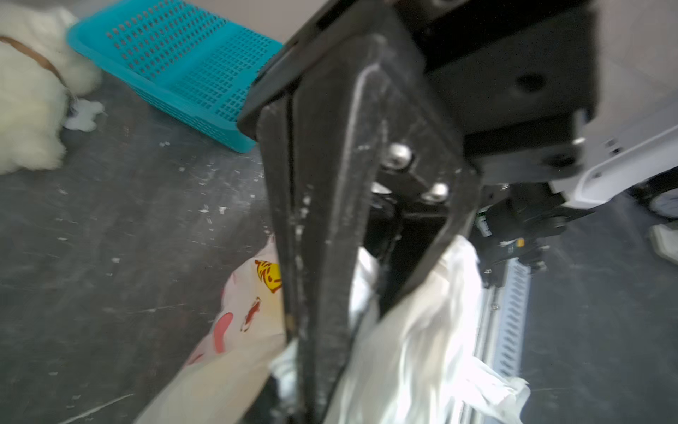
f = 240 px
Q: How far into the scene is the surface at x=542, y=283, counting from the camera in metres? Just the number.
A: 0.419
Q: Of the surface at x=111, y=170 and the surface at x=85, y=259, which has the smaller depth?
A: surface at x=85, y=259
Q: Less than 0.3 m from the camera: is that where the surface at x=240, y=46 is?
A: no
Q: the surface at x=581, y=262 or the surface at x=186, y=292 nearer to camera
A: surface at x=186, y=292
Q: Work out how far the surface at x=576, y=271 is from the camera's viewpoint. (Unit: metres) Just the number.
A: 0.445
